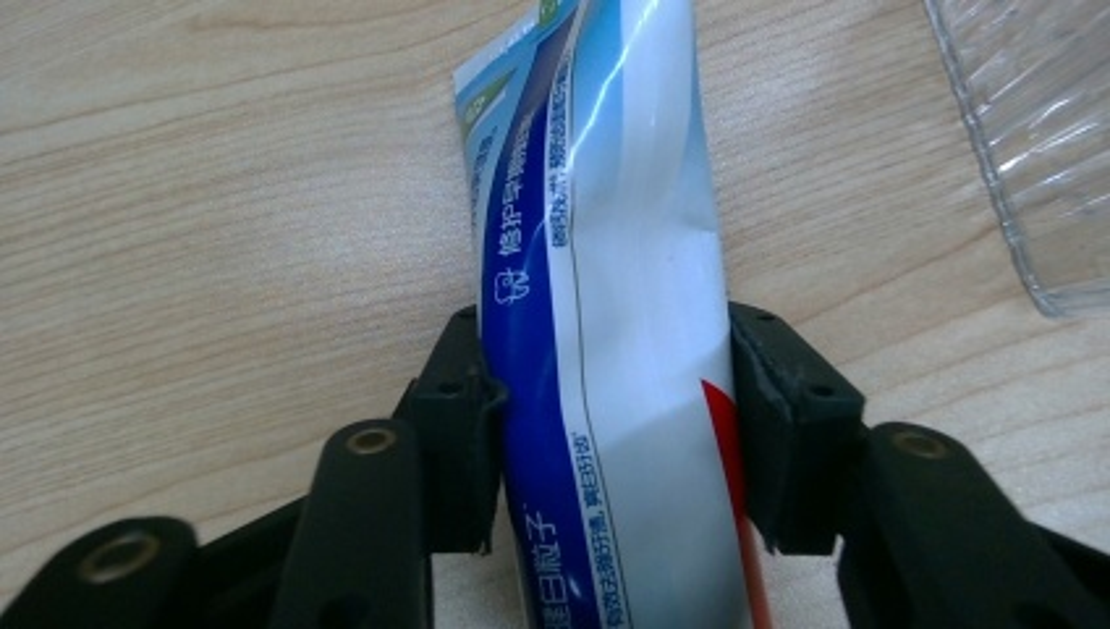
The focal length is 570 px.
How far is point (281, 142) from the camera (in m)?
0.12
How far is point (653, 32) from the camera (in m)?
0.07
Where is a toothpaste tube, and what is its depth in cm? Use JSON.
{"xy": [603, 313], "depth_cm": 6.7}
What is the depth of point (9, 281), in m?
0.12
